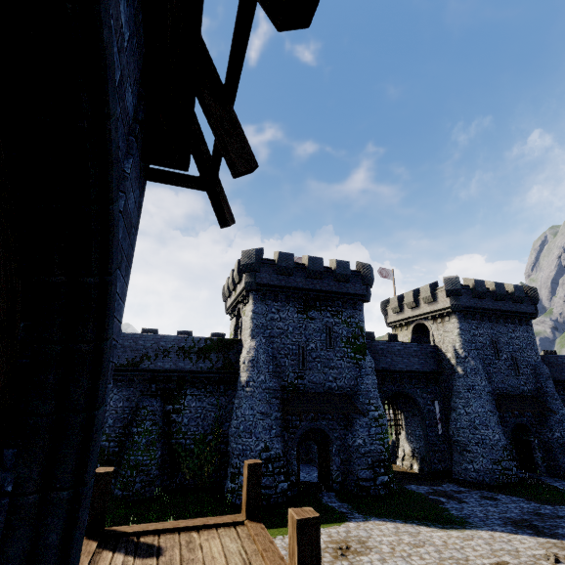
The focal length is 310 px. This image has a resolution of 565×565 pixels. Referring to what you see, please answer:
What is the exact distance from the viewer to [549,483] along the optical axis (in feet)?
84.5

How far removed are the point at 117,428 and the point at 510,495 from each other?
27723mm

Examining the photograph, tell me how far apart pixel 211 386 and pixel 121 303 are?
23.0 metres

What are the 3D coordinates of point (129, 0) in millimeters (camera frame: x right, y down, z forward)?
(-1083, -1986, 2134)

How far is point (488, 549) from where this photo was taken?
14.1 m

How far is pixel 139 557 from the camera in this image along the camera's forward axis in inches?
205

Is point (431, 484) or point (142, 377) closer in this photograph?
point (142, 377)

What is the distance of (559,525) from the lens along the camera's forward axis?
56.7 ft

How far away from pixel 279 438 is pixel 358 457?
6102mm

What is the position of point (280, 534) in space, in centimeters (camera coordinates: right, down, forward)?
(-15, 1183, 1495)

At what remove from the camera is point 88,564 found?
4901mm

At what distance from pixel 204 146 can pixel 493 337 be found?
35.1 metres

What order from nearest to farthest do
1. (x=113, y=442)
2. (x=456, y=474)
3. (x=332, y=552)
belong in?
(x=332, y=552) < (x=113, y=442) < (x=456, y=474)

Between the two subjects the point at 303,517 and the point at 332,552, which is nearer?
the point at 303,517

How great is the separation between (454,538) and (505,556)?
82.6 inches

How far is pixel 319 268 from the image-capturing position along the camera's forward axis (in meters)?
25.5

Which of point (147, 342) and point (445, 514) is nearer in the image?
point (445, 514)

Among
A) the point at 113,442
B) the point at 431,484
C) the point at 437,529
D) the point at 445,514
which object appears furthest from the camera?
the point at 431,484

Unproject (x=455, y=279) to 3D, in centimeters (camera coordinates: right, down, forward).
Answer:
(1640, -32, 3034)

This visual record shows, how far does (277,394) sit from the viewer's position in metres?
22.2

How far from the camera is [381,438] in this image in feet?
76.9

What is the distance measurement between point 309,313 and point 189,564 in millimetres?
20579

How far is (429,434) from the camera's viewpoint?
96.1ft
